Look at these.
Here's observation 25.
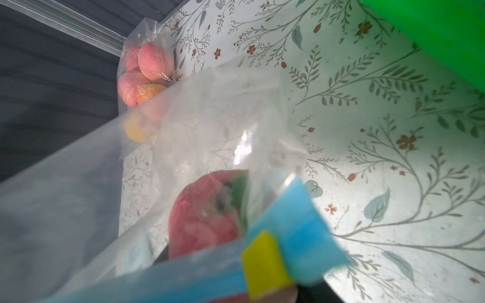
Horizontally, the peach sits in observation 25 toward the left.
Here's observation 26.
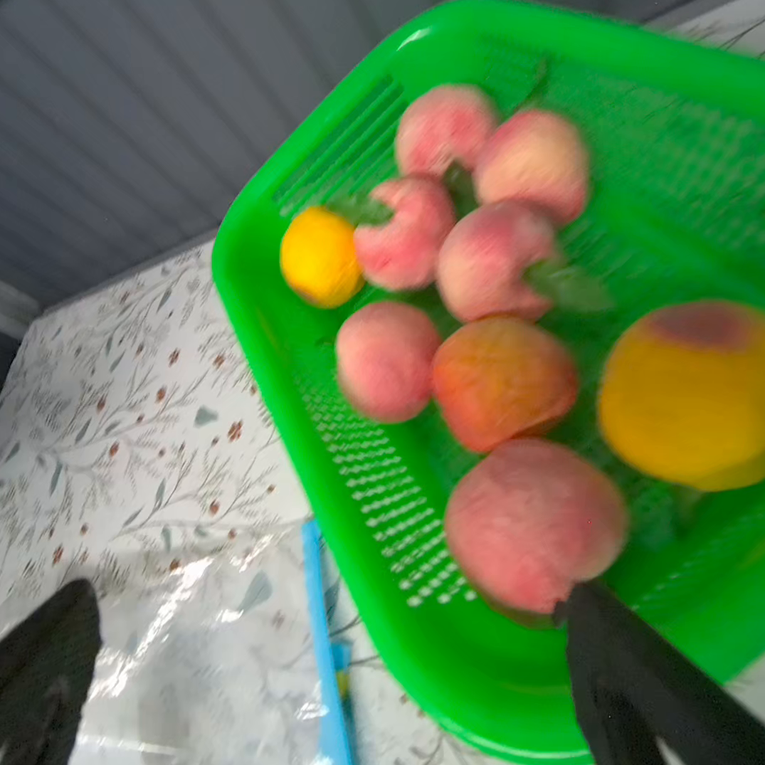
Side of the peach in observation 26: right.
